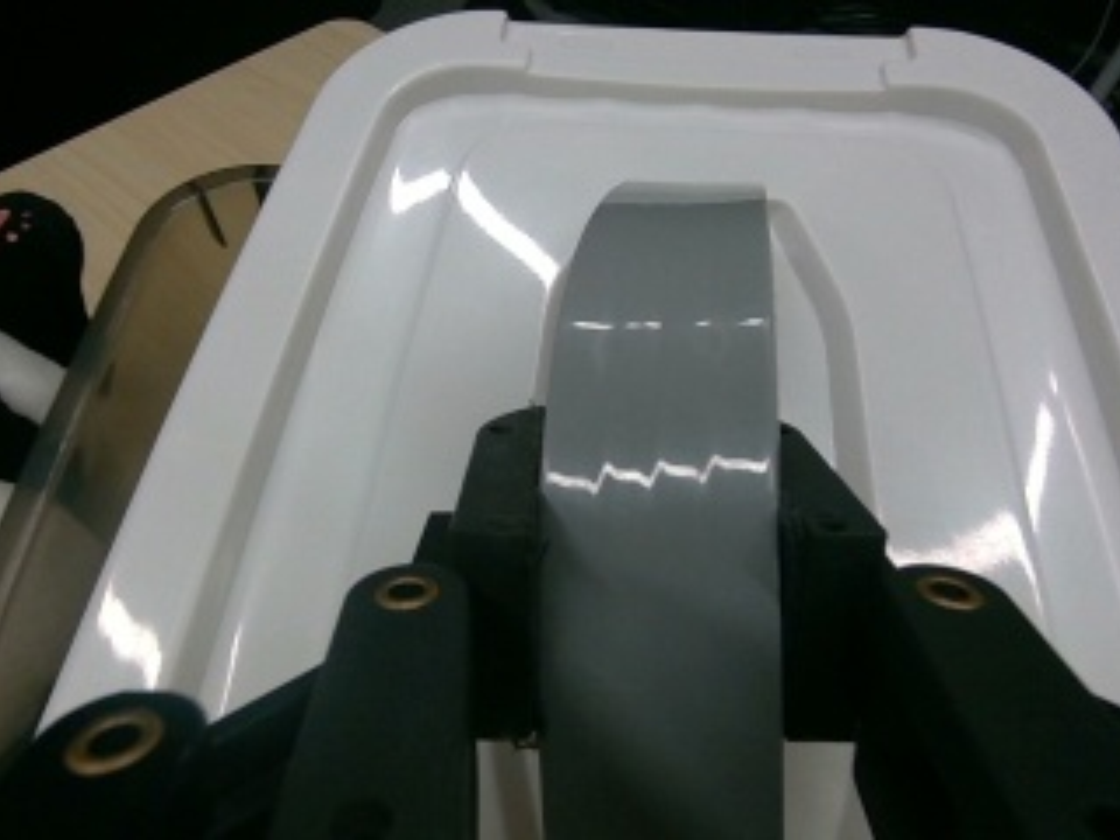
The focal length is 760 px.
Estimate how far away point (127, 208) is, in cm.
44.5
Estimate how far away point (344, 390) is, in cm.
16.1
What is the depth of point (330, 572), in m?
0.129
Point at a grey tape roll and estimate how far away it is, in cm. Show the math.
Position in the image: (663, 733)
Opposite edges: (547, 518), (775, 518)
Size in pixels = 775 - 547 = 228 px
Real size: about 2.4 cm
Depth = focal length * real size / size in pixels = 760 * 2.4 / 228 = 8.0 cm
